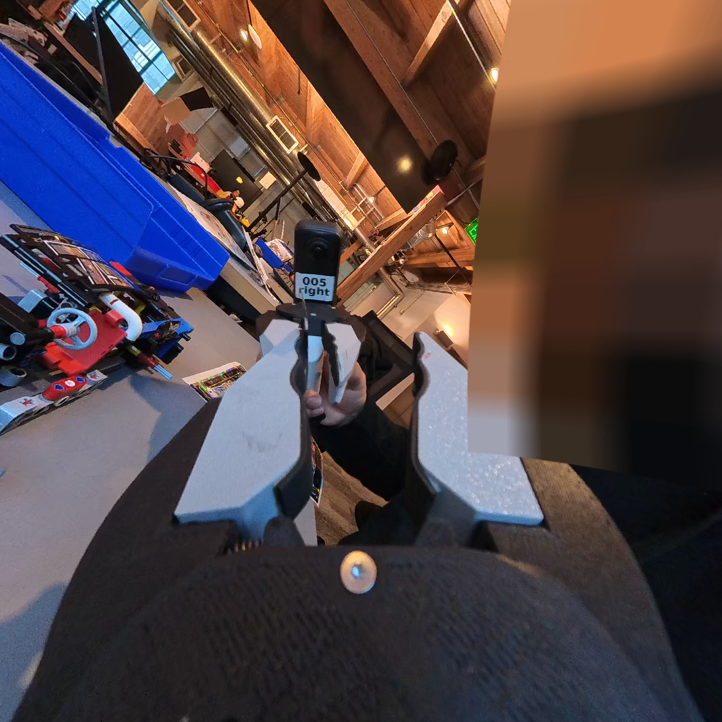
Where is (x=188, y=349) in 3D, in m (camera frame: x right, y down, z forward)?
(-0.215, -0.014, 0.378)

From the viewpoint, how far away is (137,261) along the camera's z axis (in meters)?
0.352

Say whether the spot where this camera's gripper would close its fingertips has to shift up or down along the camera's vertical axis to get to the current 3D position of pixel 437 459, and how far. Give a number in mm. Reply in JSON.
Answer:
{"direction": "down", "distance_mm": 39}

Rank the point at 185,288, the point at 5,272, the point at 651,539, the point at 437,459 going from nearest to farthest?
the point at 437,459, the point at 651,539, the point at 5,272, the point at 185,288

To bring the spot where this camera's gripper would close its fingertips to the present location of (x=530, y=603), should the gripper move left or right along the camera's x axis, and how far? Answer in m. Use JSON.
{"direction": "right", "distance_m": 0.026}

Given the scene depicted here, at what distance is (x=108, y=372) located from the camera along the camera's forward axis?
241 mm

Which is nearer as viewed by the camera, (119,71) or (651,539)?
(651,539)

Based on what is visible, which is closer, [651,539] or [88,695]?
[88,695]

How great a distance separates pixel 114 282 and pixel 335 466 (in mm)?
2439

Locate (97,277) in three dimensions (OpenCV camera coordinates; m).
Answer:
(-0.164, -0.052, 0.189)

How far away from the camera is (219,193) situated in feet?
15.613

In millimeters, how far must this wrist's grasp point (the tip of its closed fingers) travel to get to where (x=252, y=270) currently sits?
705

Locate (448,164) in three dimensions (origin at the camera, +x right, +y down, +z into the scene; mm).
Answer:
(1017, -2285, 3523)

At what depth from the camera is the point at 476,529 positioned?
63 millimetres

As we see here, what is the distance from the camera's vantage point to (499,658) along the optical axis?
4.1 centimetres

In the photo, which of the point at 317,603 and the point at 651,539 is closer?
the point at 317,603

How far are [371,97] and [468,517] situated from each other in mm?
4603

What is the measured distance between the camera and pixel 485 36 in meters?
2.673

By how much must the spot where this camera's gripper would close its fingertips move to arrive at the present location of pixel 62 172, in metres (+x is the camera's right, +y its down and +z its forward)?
(-0.320, -0.188, 0.174)

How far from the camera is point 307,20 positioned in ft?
10.487

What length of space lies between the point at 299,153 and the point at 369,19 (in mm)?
1475

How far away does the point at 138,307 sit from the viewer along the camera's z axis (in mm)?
258

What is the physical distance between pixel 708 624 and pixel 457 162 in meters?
4.663

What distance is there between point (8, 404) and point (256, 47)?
7.234 meters

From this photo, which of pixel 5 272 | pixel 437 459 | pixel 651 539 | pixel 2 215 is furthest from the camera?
pixel 2 215

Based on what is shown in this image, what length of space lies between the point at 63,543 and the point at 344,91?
179.62 inches

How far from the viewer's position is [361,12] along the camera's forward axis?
3.218 meters
